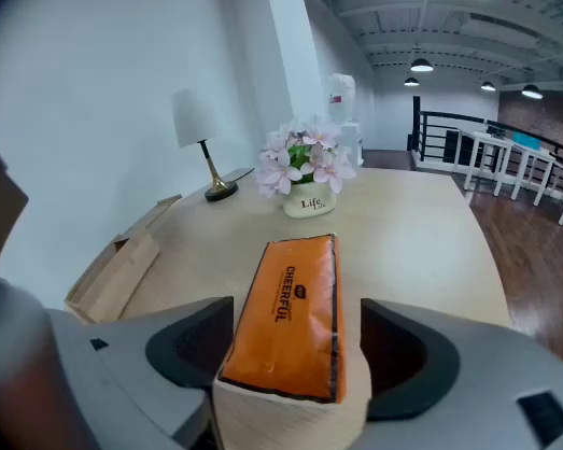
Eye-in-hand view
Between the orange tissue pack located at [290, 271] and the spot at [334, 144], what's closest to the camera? The orange tissue pack located at [290, 271], I think.
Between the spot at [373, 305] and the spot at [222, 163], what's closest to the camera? The spot at [373, 305], I think.
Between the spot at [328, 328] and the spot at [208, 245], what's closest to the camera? The spot at [328, 328], I think.
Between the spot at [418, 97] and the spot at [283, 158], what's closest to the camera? The spot at [283, 158], I think.
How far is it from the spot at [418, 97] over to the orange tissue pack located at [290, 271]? 4.158 m
